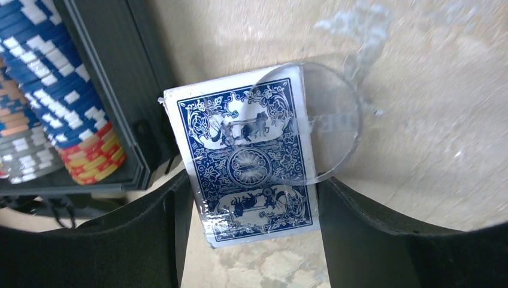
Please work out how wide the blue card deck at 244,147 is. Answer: 6 cm
